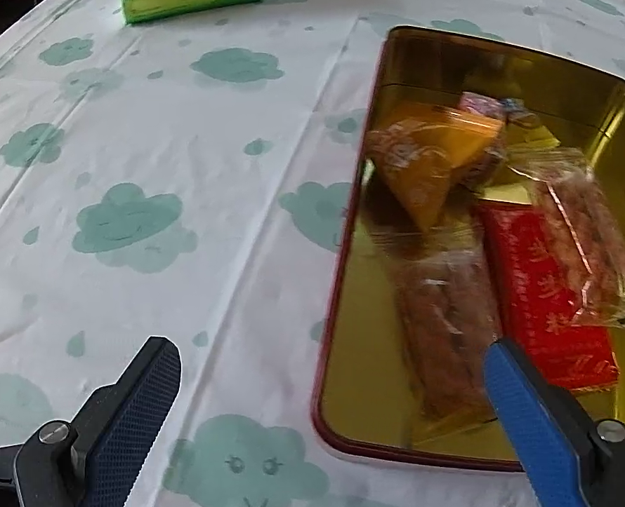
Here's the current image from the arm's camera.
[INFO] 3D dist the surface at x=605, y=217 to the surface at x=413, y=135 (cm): 11
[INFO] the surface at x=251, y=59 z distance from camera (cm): 30
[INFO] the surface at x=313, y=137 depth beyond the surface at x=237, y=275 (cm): 5
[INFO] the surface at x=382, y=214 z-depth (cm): 22
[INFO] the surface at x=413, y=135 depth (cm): 21
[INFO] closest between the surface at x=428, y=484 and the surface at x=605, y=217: surface at x=428, y=484
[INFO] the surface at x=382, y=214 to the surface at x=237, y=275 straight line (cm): 8
